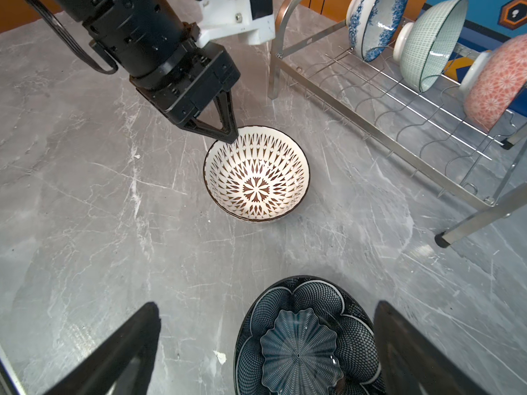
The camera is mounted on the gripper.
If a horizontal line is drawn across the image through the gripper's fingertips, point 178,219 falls above it.
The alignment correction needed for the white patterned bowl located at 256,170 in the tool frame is 1.6 cm to the left and 3.7 cm down.
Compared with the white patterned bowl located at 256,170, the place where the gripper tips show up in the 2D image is lower.
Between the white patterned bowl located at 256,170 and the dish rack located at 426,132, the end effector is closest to the white patterned bowl.
